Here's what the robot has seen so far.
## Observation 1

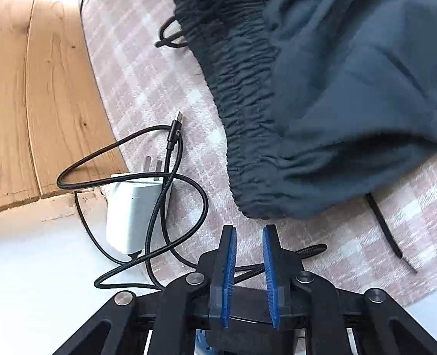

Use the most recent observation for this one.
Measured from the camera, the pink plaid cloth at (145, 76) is 23.0 centimeters away.
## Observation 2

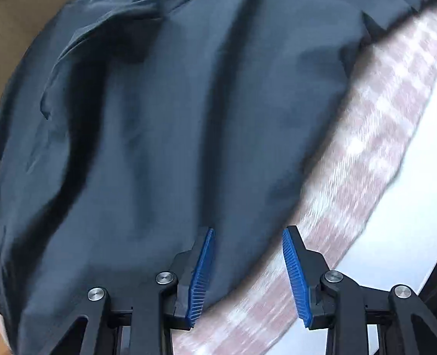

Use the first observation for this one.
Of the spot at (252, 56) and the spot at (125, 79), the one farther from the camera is the spot at (125, 79).
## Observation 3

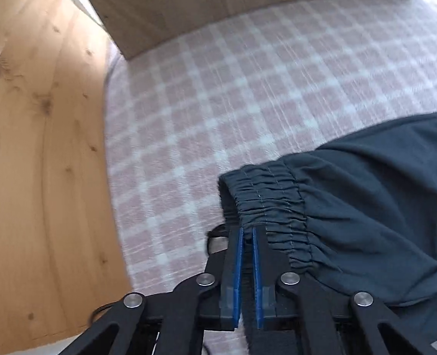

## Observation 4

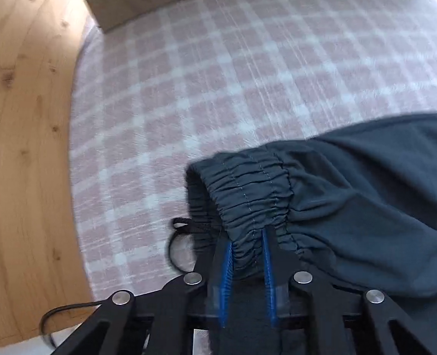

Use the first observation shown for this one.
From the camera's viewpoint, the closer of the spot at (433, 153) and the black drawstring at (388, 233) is the spot at (433, 153).
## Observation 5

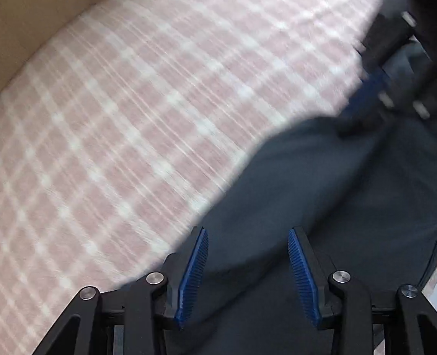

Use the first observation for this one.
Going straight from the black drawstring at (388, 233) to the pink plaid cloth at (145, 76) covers 27.2 centimeters.
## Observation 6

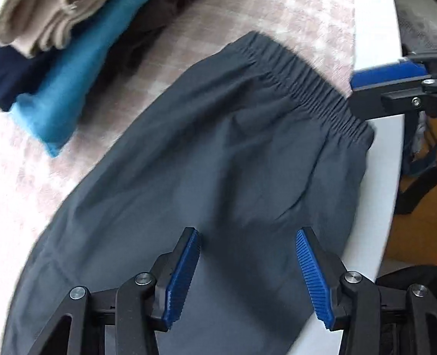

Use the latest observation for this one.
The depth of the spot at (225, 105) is 14.9 centimeters.
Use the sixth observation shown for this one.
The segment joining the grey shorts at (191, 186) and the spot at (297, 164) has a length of 6.8 centimeters.
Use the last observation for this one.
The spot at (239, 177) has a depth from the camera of 14.3 centimeters.
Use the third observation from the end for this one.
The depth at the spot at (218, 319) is 6.2 centimeters.
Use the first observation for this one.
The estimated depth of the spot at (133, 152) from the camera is 24.3 centimeters.
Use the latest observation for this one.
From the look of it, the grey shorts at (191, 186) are 14.2 centimeters from the camera.
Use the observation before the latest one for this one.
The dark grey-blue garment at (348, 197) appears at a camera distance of 21.6 centimeters.
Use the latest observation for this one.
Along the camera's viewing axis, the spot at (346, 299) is 6.2 centimeters out.
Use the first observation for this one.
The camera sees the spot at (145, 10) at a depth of 23.0 centimeters.
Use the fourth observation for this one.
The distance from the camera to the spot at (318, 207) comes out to 12.2 centimeters.
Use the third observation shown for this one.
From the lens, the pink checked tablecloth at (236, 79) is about 28.3 centimeters away.
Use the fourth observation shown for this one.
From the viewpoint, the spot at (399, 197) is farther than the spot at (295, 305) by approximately 6.3 centimeters.
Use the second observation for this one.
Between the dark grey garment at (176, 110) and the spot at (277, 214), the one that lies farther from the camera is the dark grey garment at (176, 110).
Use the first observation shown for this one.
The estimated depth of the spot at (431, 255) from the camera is 12.4 centimeters.
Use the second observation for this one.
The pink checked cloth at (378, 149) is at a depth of 16.6 centimeters.
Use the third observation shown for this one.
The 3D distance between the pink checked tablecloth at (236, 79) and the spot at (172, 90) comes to 8.8 centimeters.
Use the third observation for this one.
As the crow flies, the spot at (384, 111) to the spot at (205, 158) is 22.4 centimeters.
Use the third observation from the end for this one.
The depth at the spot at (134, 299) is 6.7 centimeters.
